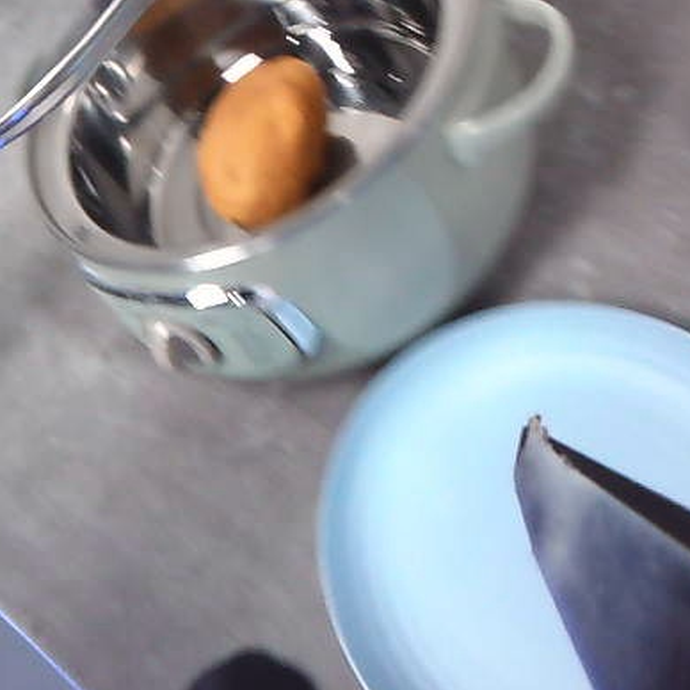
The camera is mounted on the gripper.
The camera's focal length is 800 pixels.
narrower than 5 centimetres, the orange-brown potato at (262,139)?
No.
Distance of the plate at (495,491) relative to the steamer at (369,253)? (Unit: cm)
12.4 centimetres or so.
